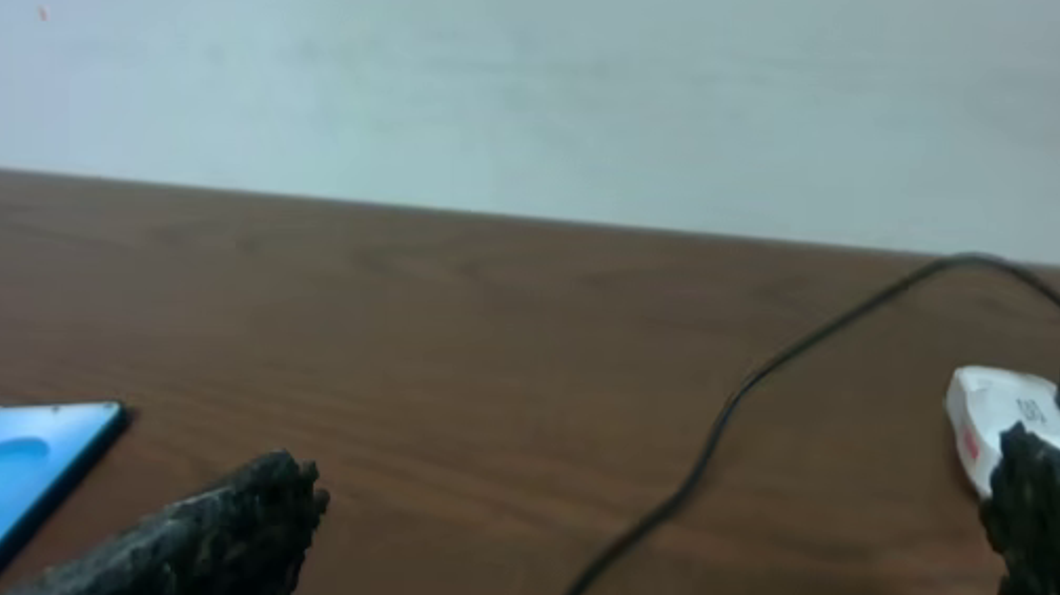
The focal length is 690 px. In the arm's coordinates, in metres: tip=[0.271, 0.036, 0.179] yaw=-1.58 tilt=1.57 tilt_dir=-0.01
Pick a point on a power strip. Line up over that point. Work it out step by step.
Power strip: pixel (1029, 411)
Going straight down, the gripper lands: below the image
Offset right in the image ~ 0.184 m
Offset up in the image ~ 0.188 m
Image right, in the arm's axes = (cos(yaw), sin(yaw)) = (cos(-1.58), sin(-1.58)) = (-0.009, -1.000)
Image up, in the arm's axes = (-sin(yaw), cos(yaw)) = (1.000, -0.009)
Move = offset right * image right + offset up * image up = 0.184 * (-0.009, -1.000) + 0.188 * (1.000, -0.009) = (0.186, -0.186) m
Target = tip + move = (0.271, 0.036) + (0.186, -0.186) = (0.457, -0.150) m
Distance to move = sqrt(0.186**2 + (-0.186)**2) = 0.263 m
Lined up before moving (within 0.02 m)? 0.263 >= 0.02, so no
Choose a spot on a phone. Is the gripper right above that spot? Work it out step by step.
Phone: pixel (28, 465)
Going straight down, the gripper lands: below the image
Offset right in the image ~ -0.311 m
Offset up in the image ~ 0.199 m
Image right, in the arm's axes = (cos(yaw), sin(yaw)) = (cos(-1.58), sin(-1.58)) = (-0.009, -1.000)
Image up, in the arm's axes = (-sin(yaw), cos(yaw)) = (1.000, -0.009)
Move = offset right * image right + offset up * image up = -0.311 * (-0.009, -1.000) + 0.199 * (1.000, -0.009) = (0.202, 0.309) m
Target = tip + move = (0.271, 0.036) + (0.202, 0.309) = (0.473, 0.345) m
Distance to move = sqrt(0.202**2 + 0.309**2) = 0.369 m
Lined up (within 0.02 m)? 0.369 >= 0.02, so no
